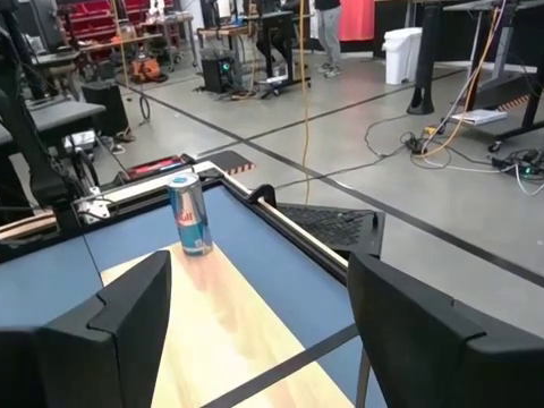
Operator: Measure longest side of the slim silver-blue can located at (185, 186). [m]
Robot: 0.139 m
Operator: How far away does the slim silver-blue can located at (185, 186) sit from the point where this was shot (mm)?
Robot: 563 mm
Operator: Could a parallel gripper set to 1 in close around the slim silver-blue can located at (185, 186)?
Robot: no
